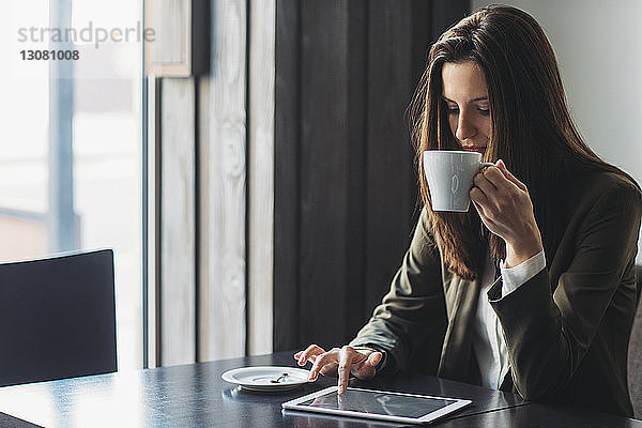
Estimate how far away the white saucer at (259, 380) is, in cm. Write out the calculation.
Opposite edges: (220, 378), (309, 378)
Physical span ≈ 14.9 cm
Span in pixels = 309 − 220 = 89 px
Focal length ≈ 1870 px
Distance = focal length × physical span / span in pixels = 1870 × 14.9 / 89 = 313.1 cm
